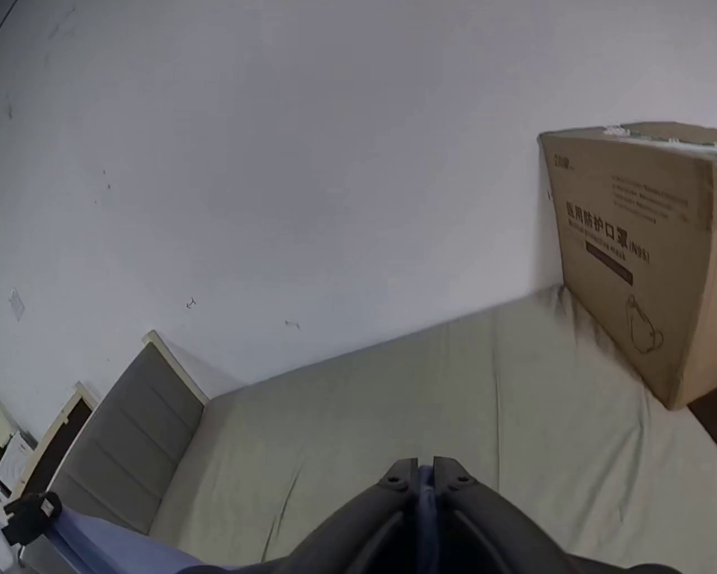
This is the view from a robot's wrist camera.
Could you check if the spot at pixel (x=289, y=115) is closer to the camera than 1700 millimetres?
[A] No [B] Yes
Answer: B
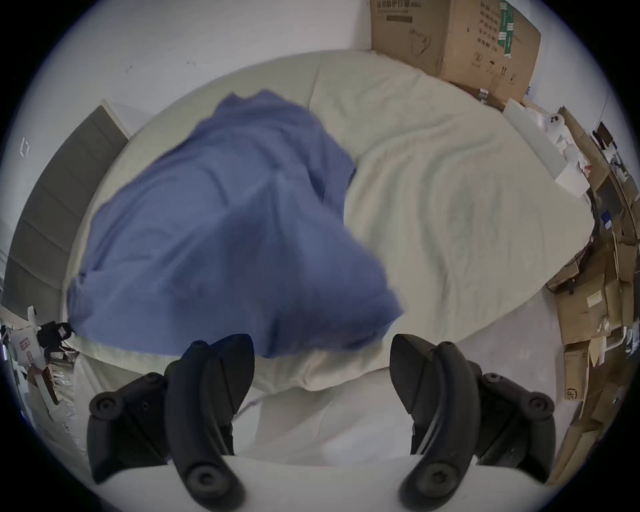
Could you check if the spot at pixel (x=315, y=215) is closer to the camera than 400 millimetres?
[A] Yes [B] No
Answer: A
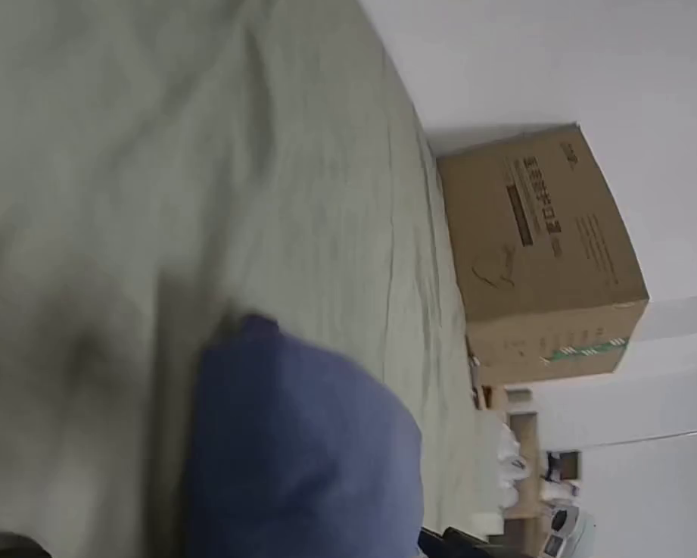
Could you check if the spot at pixel (x=594, y=498) is closer to the camera than 2000 millimetres?
[A] Yes [B] No
Answer: B
